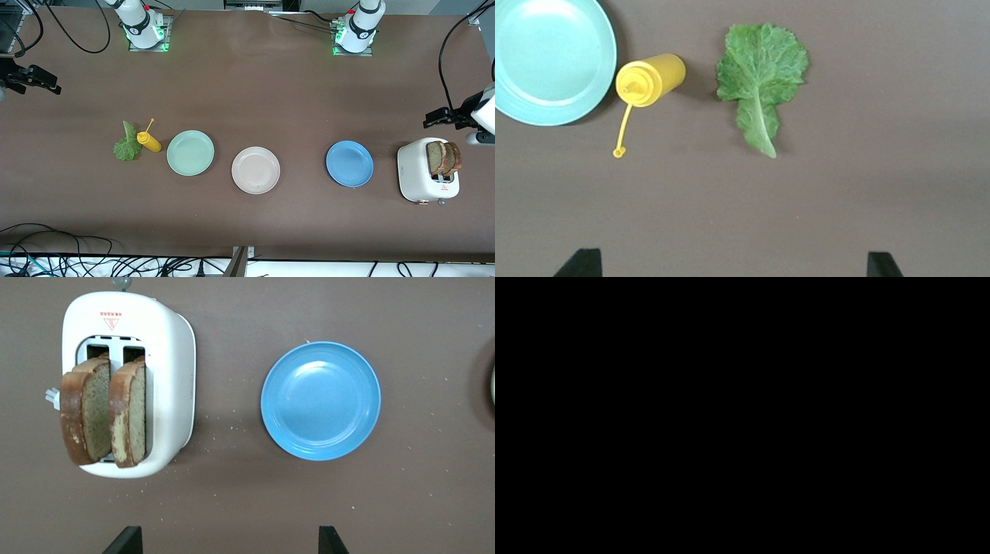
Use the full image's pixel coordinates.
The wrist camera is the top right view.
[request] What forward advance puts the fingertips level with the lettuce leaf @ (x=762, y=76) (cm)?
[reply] 42.0 centimetres
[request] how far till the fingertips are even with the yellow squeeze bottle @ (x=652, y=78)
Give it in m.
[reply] 0.298 metres
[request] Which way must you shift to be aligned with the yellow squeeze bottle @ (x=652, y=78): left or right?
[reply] left
